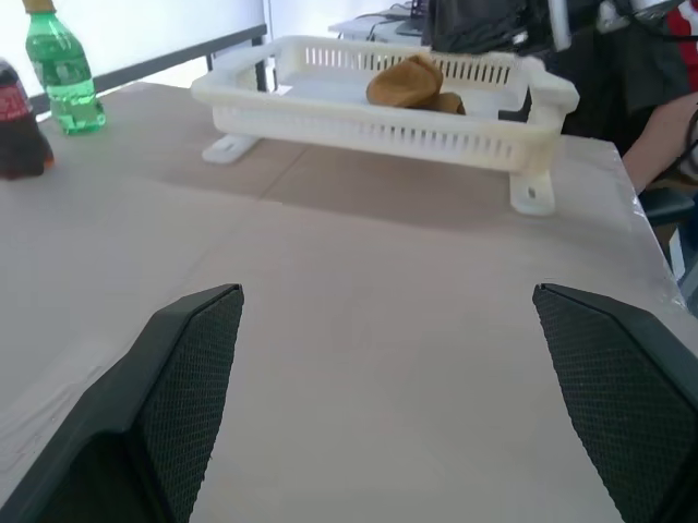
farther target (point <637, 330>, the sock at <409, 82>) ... sock at <409, 82>
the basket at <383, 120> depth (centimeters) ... 37.9
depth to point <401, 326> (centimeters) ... 30.5
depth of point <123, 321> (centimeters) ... 30.7
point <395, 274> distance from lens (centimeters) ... 35.3
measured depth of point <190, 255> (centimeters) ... 36.9
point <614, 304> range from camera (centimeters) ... 7.8
